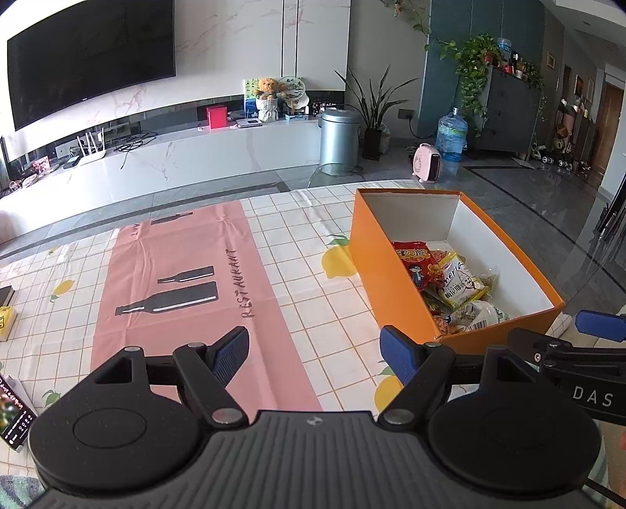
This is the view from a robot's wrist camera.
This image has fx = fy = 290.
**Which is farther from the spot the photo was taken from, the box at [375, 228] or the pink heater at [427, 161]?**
pink heater

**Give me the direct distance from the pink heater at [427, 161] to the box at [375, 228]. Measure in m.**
1.62

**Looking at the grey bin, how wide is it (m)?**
0.24

